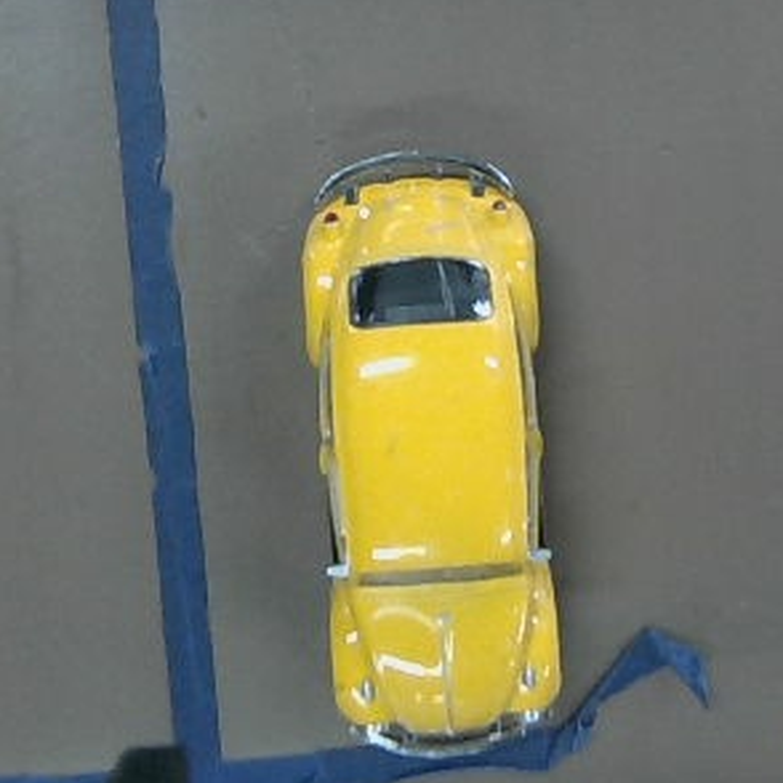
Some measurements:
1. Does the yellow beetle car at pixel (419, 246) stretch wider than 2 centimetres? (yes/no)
yes
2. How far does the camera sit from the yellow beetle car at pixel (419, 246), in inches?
9.5 inches
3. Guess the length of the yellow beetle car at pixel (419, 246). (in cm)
12.6 centimetres
